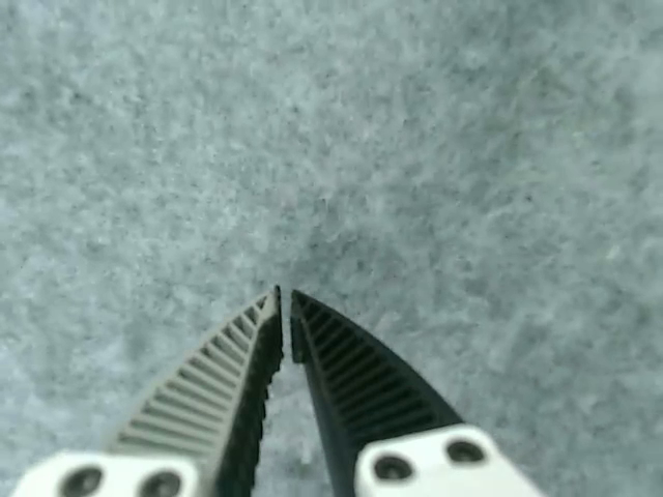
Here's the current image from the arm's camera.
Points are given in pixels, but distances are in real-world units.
> Determine the distance from pixel (416, 202) to pixel (242, 188). Use a full sentence.
The 3D distance between pixel (416, 202) and pixel (242, 188) comes to 0.045 metres.
> Work out which of pixel (242, 188) and pixel (470, 418) is closer to the camera. Use a full sentence.
Between pixel (242, 188) and pixel (470, 418), the one more in the foreground is pixel (242, 188).
> Now find how far pixel (23, 230) is from pixel (470, 418). Use a full sentence.
The segment joining pixel (470, 418) and pixel (23, 230) has a length of 0.131 metres.
> What distance is pixel (23, 230) from the camera at? Use a full sentence.
The camera sees pixel (23, 230) at a depth of 0.116 metres.
> Identify the one closer to the camera: pixel (511, 470) or pixel (567, 278). Use a full sentence.
In the comparison between pixel (511, 470) and pixel (567, 278), the closer to the camera is pixel (511, 470).
> Where along the depth axis is pixel (416, 202), counting from the camera? Use a full sentence.
Relative to the camera, pixel (416, 202) sits at a depth of 0.121 metres.
